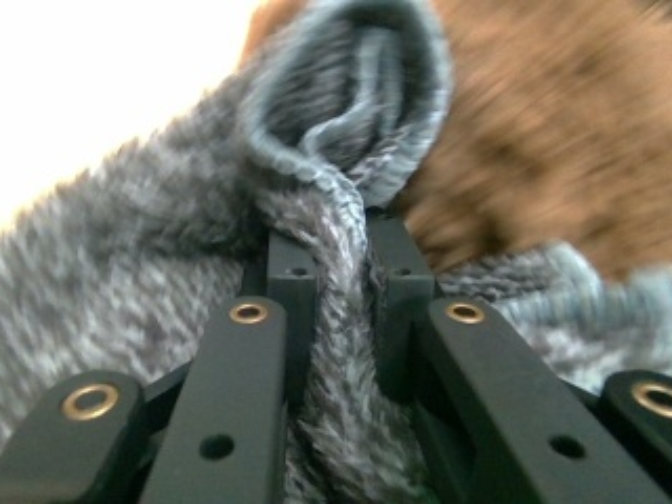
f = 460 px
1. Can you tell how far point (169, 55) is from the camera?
0.222 meters
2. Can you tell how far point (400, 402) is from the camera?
0.088 meters
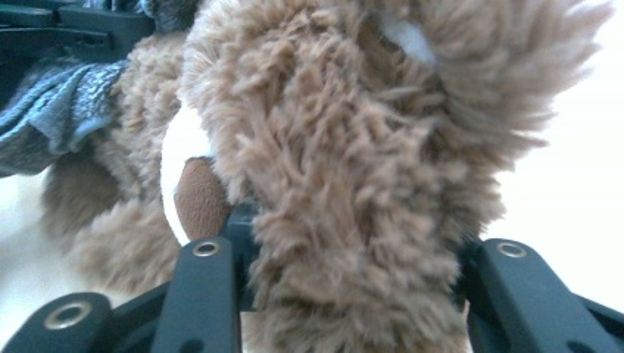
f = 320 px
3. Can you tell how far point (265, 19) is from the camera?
0.071 meters
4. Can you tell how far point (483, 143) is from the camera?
0.070 meters
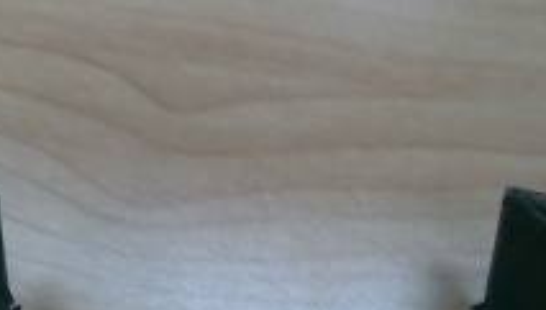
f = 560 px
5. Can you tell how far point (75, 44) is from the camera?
0.135 meters
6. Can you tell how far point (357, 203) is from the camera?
0.118 meters
